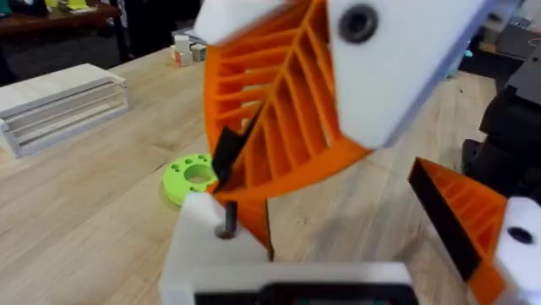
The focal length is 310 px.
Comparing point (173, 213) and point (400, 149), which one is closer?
point (173, 213)

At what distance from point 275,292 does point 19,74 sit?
3.163 meters

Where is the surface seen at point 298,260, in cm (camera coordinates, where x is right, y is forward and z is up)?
(3.2, 32.6, -11.1)

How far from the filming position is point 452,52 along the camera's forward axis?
9.0cm

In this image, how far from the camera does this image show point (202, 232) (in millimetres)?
108

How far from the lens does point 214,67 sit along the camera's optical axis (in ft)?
0.455

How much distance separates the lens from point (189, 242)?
0.103 m

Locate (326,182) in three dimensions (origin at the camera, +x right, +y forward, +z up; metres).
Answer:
(0.081, 0.428, -0.038)

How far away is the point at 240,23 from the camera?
5.04 inches

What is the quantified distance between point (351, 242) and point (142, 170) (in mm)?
283

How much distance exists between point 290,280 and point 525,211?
0.125 m

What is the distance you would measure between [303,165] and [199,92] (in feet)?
1.739

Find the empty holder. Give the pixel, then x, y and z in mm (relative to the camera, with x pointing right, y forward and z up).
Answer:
(63, 107), at (-308, 463, 73)

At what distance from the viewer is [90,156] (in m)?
0.430

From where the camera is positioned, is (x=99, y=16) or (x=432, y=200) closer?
(x=432, y=200)

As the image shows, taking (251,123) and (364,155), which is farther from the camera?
(251,123)

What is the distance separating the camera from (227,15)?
0.130 meters

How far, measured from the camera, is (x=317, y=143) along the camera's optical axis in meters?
0.112
